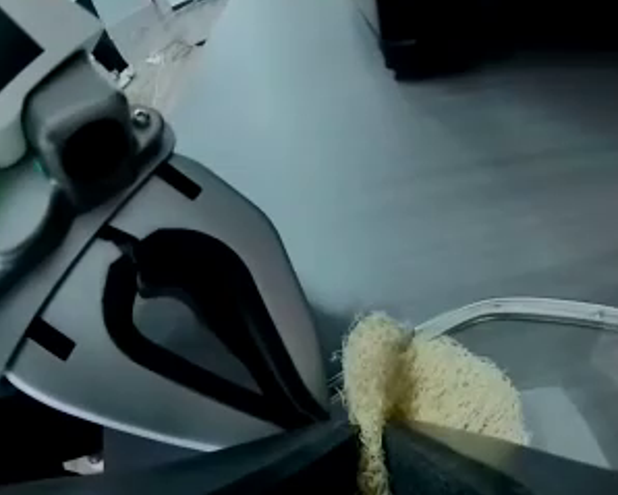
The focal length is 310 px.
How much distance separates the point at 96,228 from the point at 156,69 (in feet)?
12.576

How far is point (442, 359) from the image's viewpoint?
0.107 meters

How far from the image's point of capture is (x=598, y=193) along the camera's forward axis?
5.58 inches

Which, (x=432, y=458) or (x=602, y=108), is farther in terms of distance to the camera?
(x=602, y=108)

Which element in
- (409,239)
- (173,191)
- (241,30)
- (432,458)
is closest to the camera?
(432,458)

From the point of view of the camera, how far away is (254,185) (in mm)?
231

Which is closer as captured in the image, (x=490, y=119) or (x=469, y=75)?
(x=490, y=119)

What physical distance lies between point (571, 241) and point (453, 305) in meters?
0.081

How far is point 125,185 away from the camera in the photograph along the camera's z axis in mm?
98

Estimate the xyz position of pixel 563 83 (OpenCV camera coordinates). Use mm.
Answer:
(211, -149, 197)

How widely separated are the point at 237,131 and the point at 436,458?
0.921 ft

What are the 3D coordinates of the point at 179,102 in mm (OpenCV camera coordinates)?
(-154, -167, 347)

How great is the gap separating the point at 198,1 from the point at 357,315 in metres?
5.384

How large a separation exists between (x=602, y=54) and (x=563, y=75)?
0.084 meters

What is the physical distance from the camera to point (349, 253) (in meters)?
0.176

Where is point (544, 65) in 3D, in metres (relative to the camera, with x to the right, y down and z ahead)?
(0.208, -0.176, 0.215)

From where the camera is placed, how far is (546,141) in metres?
0.173

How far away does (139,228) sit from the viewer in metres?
0.098

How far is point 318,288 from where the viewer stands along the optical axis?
6.75 inches

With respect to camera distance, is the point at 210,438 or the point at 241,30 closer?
the point at 210,438

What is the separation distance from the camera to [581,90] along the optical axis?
0.188 meters

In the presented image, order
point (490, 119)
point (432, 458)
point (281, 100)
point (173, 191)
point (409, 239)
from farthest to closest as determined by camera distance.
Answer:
point (281, 100), point (490, 119), point (409, 239), point (173, 191), point (432, 458)

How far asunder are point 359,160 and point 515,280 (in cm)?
12.9
